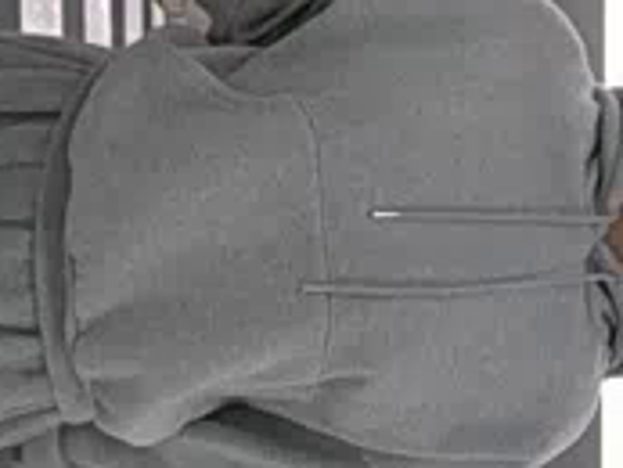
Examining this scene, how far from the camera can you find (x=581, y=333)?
670mm

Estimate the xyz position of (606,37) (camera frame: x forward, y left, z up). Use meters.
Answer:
(4.169, -1.482, 1.004)

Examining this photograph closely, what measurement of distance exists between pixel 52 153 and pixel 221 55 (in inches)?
6.49

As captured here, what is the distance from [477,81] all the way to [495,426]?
0.280 metres

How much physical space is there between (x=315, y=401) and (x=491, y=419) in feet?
0.469

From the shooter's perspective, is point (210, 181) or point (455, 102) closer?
point (210, 181)

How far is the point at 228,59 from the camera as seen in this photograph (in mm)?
648

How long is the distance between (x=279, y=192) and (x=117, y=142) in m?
0.128

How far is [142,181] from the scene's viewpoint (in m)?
0.568

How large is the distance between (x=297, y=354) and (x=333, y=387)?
0.180 feet

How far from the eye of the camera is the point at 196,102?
59.0cm

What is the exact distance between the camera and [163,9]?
6.091 m

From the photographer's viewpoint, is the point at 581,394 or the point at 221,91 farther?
the point at 581,394

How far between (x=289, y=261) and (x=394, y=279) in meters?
0.080

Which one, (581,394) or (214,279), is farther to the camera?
(581,394)

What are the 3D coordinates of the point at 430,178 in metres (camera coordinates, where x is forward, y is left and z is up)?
(0.617, -0.089, 0.043)

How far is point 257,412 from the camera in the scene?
0.714 m

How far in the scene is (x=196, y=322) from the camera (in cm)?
58.5

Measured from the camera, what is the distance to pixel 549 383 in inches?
26.15

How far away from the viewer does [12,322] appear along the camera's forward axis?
23.40 inches

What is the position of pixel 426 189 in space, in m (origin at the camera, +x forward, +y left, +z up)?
(0.615, -0.086, 0.035)
